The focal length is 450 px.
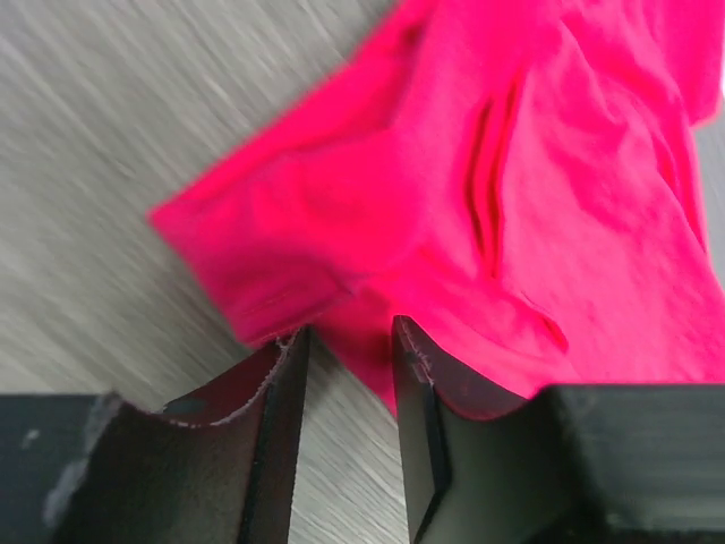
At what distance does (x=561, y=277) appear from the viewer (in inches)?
9.36

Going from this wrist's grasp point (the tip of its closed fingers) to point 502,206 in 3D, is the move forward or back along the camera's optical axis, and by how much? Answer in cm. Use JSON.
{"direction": "forward", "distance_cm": 2.5}

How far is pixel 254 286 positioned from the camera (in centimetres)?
13.1

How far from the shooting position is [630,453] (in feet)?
0.10

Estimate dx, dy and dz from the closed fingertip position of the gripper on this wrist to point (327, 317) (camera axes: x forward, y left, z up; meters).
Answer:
(0.001, 0.009, 0.004)

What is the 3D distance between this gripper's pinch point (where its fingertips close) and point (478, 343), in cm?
6.5

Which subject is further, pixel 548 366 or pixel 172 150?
pixel 548 366

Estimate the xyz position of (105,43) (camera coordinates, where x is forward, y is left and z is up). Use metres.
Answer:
(0.123, 0.072, 0.065)

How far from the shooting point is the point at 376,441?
16.7 centimetres

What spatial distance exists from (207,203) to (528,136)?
0.15 m

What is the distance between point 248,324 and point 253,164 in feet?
0.17

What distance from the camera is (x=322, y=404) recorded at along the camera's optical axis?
156mm

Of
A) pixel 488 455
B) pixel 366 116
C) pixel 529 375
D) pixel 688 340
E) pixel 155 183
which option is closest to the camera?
pixel 488 455

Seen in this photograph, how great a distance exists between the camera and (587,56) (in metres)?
0.23

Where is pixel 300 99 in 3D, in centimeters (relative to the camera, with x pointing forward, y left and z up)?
(15.6, 2.2, 6.1)

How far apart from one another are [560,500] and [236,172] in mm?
126

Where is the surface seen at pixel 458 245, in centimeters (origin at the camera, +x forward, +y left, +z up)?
(16.9, -3.6, 1.1)

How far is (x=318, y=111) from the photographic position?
15.4 cm

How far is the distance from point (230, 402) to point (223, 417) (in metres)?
0.01

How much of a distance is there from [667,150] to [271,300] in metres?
0.28

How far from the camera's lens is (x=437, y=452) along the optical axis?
0.08m

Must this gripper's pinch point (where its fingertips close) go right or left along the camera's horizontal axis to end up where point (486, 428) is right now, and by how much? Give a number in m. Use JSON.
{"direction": "right", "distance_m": 0.017}

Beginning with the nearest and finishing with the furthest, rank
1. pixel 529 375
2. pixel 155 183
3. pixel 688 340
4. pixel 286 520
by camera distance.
pixel 286 520
pixel 155 183
pixel 529 375
pixel 688 340

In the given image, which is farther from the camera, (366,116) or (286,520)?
(366,116)

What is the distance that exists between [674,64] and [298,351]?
0.32m

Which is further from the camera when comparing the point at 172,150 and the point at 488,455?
the point at 172,150

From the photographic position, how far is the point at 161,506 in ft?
0.15
